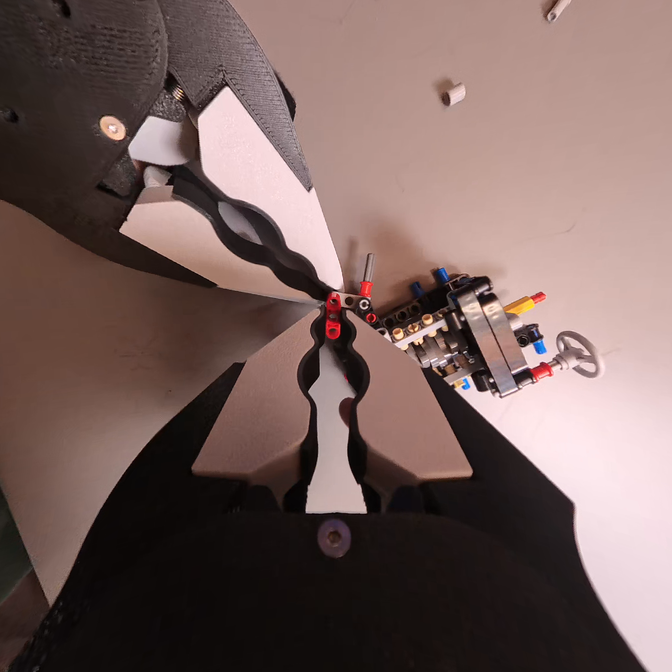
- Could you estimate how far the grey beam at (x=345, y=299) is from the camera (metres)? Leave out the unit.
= 0.161
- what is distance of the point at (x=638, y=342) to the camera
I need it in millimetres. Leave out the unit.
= 168
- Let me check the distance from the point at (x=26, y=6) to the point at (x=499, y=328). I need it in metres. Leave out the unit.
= 0.171
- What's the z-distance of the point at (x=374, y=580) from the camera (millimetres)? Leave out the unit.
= 44
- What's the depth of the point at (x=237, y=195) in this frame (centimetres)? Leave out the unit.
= 10.7
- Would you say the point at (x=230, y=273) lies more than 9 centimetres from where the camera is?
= Yes.
